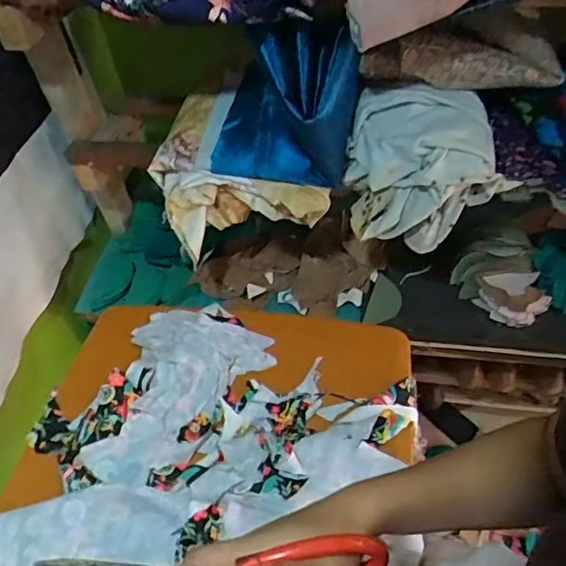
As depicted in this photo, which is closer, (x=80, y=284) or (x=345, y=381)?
(x=345, y=381)

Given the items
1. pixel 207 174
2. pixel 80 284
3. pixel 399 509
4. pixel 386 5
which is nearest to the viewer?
pixel 399 509

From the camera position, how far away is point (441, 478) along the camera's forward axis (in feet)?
1.287

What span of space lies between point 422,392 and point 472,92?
71.7 cm

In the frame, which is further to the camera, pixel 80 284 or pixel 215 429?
pixel 80 284

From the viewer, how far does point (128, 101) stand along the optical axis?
3.765 feet

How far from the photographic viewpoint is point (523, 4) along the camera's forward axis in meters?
0.615

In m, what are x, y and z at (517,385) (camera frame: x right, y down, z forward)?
(0.435, 0.190, 1.017)

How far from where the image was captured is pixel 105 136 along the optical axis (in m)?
0.943

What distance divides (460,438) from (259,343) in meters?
0.786

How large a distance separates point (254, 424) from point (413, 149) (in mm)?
393

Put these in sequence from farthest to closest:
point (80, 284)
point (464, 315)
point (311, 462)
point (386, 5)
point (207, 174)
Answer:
1. point (80, 284)
2. point (464, 315)
3. point (207, 174)
4. point (311, 462)
5. point (386, 5)

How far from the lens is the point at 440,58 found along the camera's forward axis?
26.32 inches

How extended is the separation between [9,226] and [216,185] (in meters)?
0.359

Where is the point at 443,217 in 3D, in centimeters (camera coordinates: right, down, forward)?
(21.4, -8.7, 73.1)

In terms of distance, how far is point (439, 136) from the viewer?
0.649 meters

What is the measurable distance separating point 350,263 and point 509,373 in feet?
1.217

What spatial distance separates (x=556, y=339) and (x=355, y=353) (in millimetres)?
320

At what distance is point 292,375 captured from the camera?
0.792m

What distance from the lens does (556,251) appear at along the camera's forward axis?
87.8cm

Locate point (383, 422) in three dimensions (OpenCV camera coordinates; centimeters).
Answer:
(12.1, 16.8, 65.9)

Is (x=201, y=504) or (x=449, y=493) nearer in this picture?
(x=449, y=493)

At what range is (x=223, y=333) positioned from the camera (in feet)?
2.542
